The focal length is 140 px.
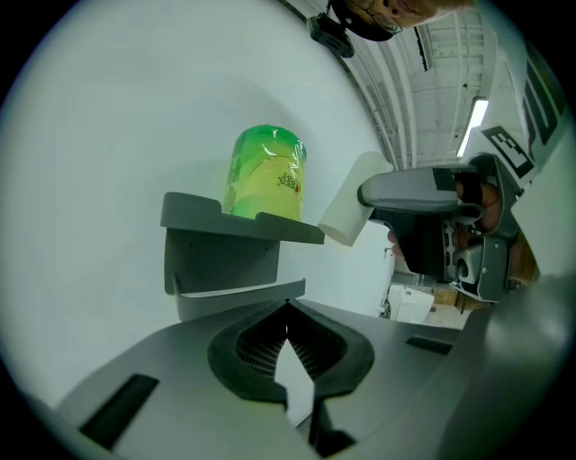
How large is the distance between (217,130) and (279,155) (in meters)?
0.11

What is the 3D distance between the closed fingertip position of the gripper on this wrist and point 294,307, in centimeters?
1.9

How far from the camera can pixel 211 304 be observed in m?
0.08

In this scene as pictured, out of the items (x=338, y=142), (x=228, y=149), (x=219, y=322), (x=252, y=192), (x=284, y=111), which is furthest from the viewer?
(x=338, y=142)

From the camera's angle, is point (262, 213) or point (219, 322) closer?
point (219, 322)

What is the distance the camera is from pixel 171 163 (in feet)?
0.38

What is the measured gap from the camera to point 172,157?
0.12 meters

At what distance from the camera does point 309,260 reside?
29.0 centimetres

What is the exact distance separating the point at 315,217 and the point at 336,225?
204 mm

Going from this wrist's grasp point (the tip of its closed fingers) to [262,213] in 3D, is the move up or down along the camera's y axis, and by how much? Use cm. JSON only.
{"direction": "up", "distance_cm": 6.6}

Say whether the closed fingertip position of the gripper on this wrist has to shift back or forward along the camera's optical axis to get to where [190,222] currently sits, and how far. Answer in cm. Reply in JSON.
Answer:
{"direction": "back", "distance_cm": 4.3}

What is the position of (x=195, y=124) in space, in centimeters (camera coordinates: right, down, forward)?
(-11.8, -13.6, 12.7)

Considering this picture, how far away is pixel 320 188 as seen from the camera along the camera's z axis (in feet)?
1.04

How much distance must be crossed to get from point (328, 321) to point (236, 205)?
0.11 meters

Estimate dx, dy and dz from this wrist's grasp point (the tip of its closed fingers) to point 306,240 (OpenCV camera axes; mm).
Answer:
(11, -43, 28)

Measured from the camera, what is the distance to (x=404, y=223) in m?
0.11

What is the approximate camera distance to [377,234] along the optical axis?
78.3cm

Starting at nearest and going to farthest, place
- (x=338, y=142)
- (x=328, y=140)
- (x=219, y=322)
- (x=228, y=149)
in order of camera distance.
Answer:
(x=219, y=322), (x=228, y=149), (x=328, y=140), (x=338, y=142)

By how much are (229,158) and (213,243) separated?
115 mm

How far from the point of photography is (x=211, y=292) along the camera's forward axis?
0.503 ft

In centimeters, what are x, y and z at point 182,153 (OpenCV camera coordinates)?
(-12.4, -9.1, 12.3)

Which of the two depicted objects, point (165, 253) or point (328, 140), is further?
point (328, 140)

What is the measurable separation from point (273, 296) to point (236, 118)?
0.812 feet

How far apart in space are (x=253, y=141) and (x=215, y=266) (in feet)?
0.49

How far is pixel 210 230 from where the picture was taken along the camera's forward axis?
0.07 meters

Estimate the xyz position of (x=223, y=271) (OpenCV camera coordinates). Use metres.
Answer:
(-0.084, 0.054, 0.165)

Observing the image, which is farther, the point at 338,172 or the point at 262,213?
the point at 338,172
